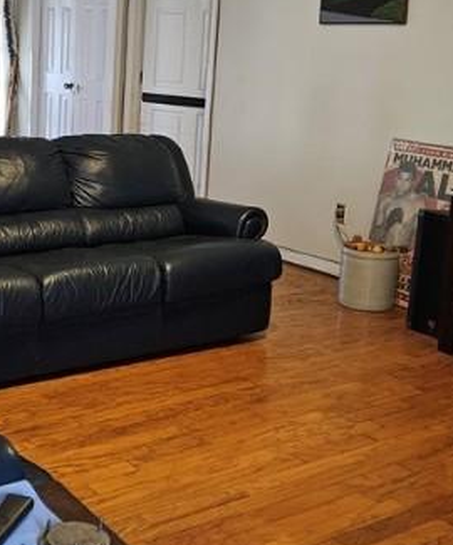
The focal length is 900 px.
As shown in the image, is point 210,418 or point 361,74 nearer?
point 210,418

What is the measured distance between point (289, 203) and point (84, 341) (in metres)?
2.48

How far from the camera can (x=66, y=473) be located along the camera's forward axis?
2799mm

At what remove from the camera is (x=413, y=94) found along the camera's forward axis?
195 inches

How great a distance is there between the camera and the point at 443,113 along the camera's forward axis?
4.83m

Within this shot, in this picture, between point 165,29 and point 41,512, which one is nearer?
point 41,512

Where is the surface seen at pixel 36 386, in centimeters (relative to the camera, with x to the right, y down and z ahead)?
(-75, 45, 349)

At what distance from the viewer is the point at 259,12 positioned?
19.0 feet

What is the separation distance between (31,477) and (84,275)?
5.90 ft

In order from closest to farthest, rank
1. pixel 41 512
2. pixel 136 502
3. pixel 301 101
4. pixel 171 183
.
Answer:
pixel 41 512 → pixel 136 502 → pixel 171 183 → pixel 301 101

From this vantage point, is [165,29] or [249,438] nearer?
[249,438]

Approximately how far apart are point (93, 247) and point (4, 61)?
15.6 ft

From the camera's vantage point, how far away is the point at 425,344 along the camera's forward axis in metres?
4.36

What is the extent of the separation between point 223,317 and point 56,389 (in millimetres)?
921

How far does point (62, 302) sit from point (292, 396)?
3.20ft

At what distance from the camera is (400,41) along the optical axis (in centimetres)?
498

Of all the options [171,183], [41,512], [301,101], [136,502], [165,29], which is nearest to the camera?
[41,512]

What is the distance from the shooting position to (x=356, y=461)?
3062mm

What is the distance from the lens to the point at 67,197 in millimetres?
4115

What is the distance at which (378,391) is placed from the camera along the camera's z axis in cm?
373

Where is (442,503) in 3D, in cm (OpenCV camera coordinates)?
(64, 70, 283)

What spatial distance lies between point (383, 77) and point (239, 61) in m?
1.23

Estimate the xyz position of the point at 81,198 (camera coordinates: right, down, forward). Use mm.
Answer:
(-682, -347, 4148)
